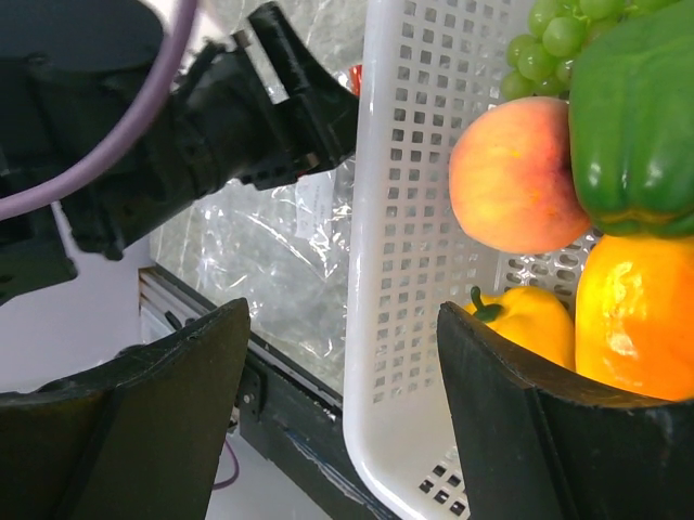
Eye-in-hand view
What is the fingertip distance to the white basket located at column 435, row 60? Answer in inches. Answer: 6.1 in
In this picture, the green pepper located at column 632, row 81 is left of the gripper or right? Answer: right
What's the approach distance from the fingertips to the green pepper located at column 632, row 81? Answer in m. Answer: 0.073 m
